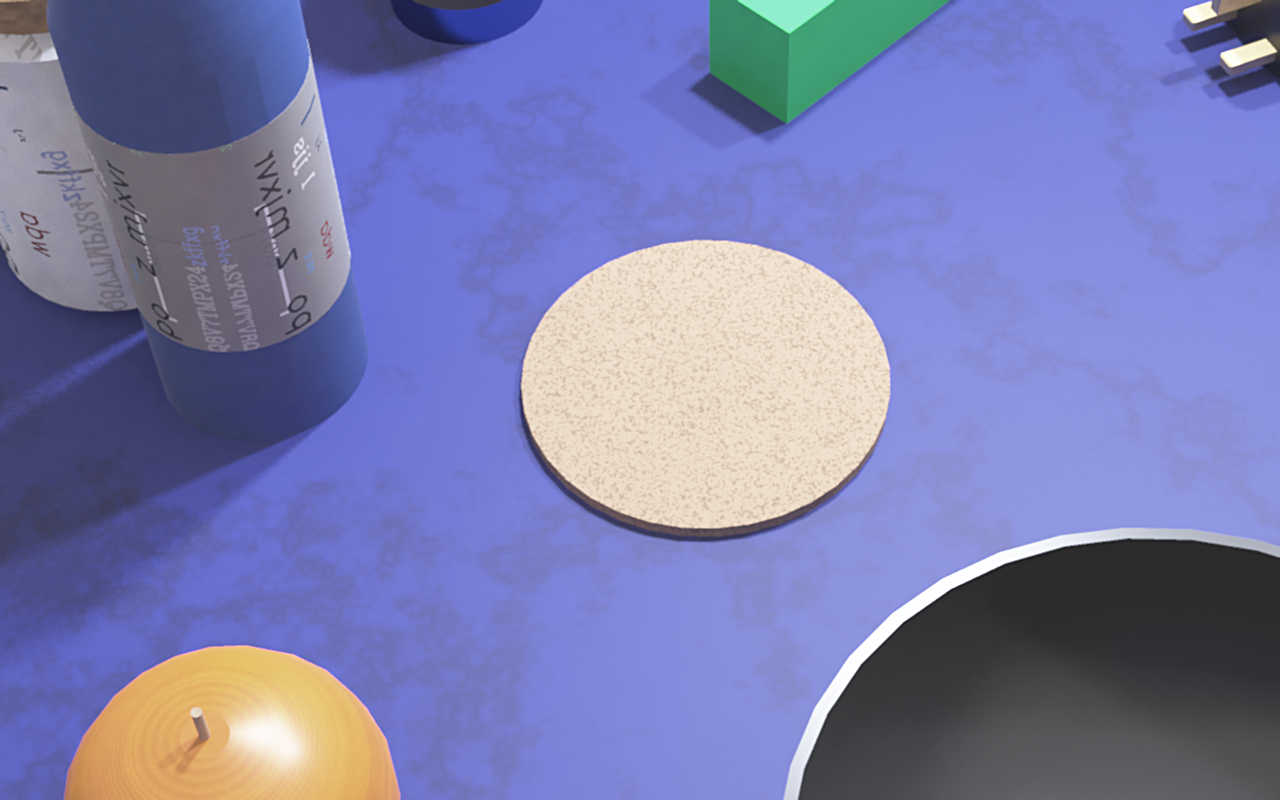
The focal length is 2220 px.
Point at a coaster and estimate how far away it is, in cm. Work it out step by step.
Pixel: (706, 388)
Endpoints: (522, 389), (889, 389)
Span in the image = 889 - 522 = 367 px
Real span ≈ 10.4 cm
Depth = focal length · real span / span in the image = 2220 · 10.4 / 367 = 62.9 cm
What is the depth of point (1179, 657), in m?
0.54
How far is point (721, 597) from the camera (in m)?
0.59
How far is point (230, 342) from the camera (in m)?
0.59
